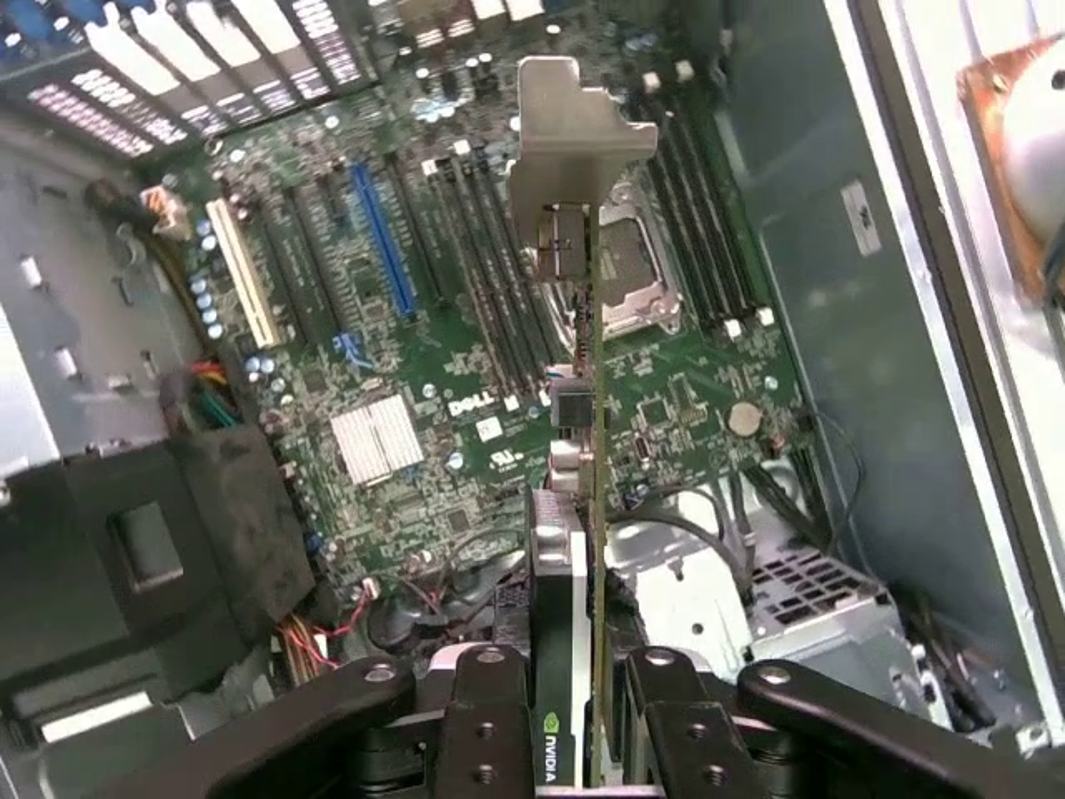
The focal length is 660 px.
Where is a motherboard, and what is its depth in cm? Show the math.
Location: (386, 328)
Edge pixels: (228, 366), (736, 191)
Size in the image = sqrt((736 - 228)^2 + (366 - 191)^2) = 537 px
Physical size ≈ 31.2 cm
Distance from the camera = focal length * physical size / size in the image = 660 * 31.2 / 537 = 38.3 cm
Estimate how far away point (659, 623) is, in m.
0.316
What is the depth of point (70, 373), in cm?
26.1
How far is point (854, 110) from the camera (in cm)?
25.1
